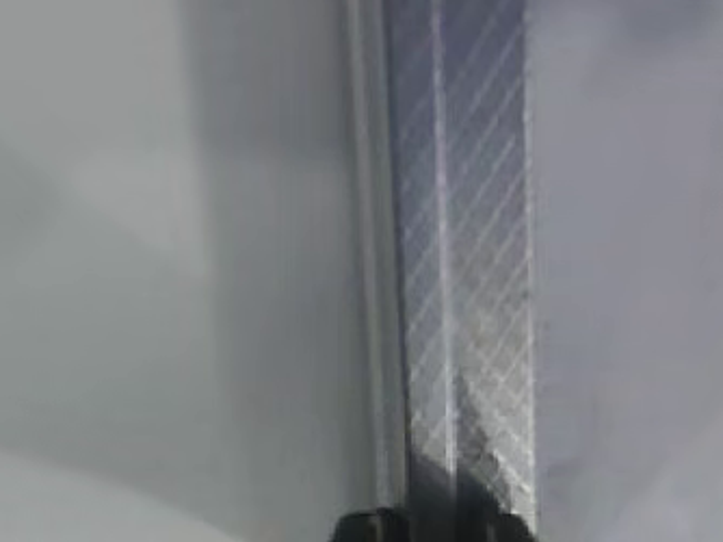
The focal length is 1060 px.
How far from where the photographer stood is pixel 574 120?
0.121 m

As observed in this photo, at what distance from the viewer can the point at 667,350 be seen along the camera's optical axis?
0.430 feet

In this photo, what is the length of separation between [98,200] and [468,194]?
0.039 meters

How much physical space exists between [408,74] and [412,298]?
2.3 centimetres

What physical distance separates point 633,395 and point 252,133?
0.057 m

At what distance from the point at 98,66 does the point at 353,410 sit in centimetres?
4.8

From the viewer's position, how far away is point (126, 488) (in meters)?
0.122

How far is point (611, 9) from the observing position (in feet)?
0.390

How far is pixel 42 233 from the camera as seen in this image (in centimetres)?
11.2

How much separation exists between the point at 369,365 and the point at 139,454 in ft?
0.092

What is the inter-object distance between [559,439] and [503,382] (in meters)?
0.018

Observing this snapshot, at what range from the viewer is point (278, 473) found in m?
0.125

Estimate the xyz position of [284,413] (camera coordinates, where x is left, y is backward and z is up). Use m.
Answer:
(0.009, -0.124, -0.016)

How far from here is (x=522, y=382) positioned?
0.119 meters

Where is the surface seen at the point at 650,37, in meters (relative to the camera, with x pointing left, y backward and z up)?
(-0.033, -0.120, 0.026)

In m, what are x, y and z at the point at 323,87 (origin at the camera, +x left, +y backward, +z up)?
(0.004, -0.116, 0.020)

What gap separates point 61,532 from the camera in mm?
121

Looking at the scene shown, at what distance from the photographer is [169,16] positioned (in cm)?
10.9
